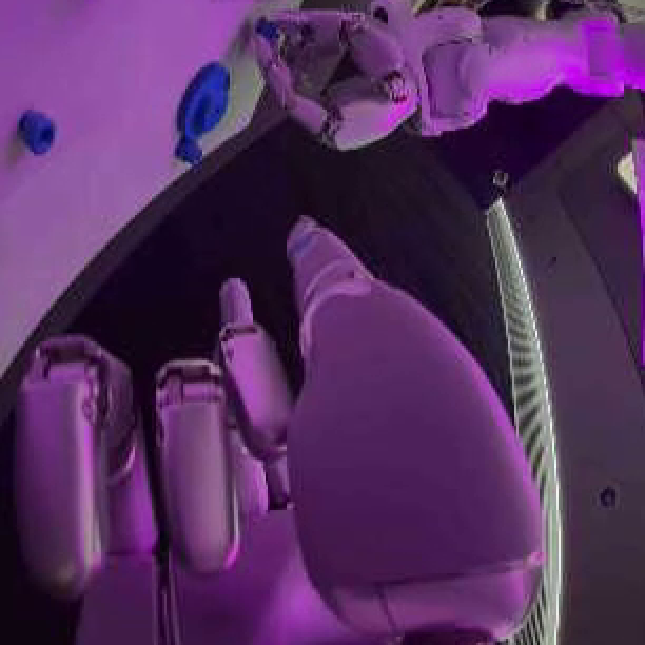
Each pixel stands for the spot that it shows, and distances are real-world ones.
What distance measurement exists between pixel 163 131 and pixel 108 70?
3.77 inches

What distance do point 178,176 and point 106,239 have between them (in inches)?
3.89

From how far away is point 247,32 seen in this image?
20.9 centimetres

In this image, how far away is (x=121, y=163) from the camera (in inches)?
6.63

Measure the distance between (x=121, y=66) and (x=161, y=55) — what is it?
0.120ft

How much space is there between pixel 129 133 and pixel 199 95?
6.8cm

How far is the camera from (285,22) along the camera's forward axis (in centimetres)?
19.5

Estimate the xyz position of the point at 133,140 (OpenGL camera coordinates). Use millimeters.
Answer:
(-138, 110, -168)

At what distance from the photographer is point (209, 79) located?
0.20m

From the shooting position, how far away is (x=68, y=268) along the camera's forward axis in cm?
16.9

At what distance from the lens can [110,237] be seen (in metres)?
0.21

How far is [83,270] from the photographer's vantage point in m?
0.20

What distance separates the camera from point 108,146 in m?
0.14

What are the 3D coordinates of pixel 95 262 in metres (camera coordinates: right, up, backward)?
(-0.210, 0.048, -0.213)

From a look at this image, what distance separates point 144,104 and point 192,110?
55 mm

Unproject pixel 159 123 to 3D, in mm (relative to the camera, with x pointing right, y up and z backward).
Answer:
(-128, 129, -184)

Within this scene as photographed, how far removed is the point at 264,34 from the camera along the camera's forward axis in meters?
0.21
